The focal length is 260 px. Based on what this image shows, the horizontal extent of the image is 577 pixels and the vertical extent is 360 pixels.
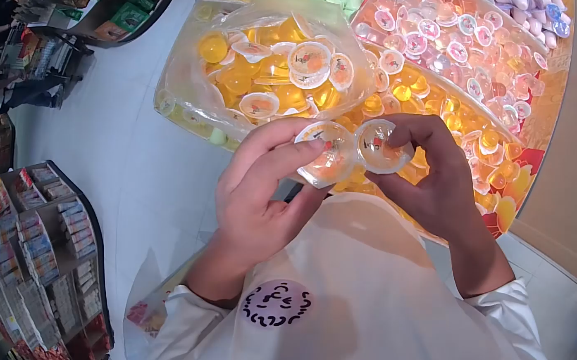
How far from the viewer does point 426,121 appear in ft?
0.562

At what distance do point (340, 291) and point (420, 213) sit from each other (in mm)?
116

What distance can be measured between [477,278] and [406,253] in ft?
0.349

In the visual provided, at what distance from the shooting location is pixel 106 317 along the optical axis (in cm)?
216.4

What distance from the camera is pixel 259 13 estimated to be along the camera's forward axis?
0.284 meters

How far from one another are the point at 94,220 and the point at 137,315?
5.276 feet

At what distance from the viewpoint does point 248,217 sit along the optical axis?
0.172 m

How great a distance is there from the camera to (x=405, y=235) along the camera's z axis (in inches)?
12.47

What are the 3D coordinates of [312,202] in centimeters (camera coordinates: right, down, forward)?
(1.9, 1.8, 19.7)

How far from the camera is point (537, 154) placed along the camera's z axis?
312mm

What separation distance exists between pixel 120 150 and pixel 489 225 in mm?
2190

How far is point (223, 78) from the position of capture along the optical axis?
0.990 feet

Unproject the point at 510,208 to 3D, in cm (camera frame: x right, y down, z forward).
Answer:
(41.7, 4.5, 34.6)

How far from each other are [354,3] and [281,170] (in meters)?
0.522

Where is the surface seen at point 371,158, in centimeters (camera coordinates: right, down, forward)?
(6.7, -1.8, 19.9)

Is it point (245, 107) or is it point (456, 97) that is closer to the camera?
point (245, 107)

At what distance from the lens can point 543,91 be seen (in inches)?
12.74

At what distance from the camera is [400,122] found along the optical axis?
0.186m

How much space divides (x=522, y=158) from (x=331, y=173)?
0.471 m

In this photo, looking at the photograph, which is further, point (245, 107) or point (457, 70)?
point (457, 70)
